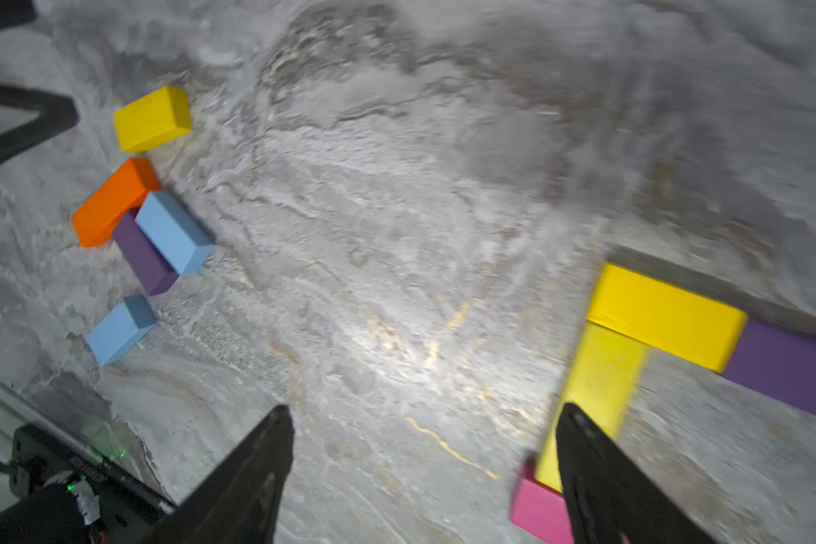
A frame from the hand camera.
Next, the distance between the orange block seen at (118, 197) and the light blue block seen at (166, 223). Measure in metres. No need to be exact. About 0.06 m, straight-line.
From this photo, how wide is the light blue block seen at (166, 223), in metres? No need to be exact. Around 0.03 m across.
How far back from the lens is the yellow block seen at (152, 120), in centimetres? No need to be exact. About 26 cm from the camera.
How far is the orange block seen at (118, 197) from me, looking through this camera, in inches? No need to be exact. Somewhere near 11 in.
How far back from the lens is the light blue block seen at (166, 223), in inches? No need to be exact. It's about 10 in away.
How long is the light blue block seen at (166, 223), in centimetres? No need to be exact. Approximately 6 cm.
